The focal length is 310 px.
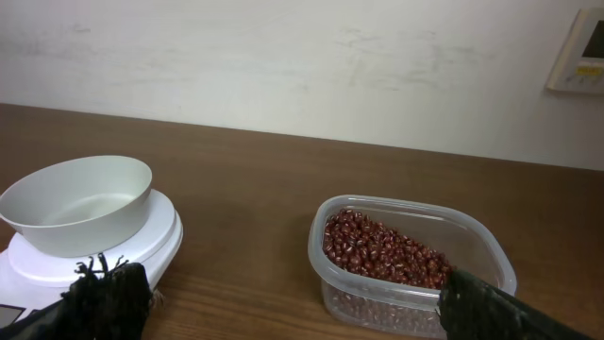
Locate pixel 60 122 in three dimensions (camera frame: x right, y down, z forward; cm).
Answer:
(-49.4, -9.7, 62.8)

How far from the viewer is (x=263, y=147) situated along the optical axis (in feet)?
1.888

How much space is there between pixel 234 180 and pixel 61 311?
40.7 centimetres

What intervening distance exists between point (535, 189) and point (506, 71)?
206 mm

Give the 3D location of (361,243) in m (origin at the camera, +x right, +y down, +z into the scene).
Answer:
(0.056, 0.066, 0.275)

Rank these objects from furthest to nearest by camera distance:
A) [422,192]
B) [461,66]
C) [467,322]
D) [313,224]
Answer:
[461,66] > [422,192] > [313,224] > [467,322]

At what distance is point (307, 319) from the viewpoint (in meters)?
0.272

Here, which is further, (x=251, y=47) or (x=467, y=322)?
(x=251, y=47)

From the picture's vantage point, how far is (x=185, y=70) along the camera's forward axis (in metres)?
0.609

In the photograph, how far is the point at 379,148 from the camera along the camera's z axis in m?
0.602

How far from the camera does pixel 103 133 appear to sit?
589 millimetres

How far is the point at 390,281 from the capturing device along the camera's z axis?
224 millimetres

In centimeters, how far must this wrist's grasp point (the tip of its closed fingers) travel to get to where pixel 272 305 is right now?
21.0

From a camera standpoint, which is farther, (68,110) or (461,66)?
(68,110)

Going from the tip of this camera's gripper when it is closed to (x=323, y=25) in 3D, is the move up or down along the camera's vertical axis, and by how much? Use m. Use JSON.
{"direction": "up", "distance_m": 0.288}

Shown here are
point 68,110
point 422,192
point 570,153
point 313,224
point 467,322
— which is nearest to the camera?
point 467,322

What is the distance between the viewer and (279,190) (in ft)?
1.479

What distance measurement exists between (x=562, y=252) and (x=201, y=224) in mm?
443

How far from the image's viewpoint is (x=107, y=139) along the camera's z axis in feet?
1.867

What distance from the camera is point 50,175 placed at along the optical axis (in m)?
0.305

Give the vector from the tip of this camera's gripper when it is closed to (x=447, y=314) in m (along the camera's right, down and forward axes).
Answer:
(0.045, 0.009, -0.003)

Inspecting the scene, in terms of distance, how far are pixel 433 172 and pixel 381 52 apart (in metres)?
0.230

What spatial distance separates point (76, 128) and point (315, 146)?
1.561 ft

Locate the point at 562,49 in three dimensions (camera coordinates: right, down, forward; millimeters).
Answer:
(432, -196, 497)

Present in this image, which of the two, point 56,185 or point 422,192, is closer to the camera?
point 56,185

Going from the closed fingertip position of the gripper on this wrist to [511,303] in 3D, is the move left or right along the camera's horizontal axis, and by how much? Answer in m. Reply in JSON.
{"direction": "right", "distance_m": 0.048}

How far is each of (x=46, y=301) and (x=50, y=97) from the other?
24.56 inches
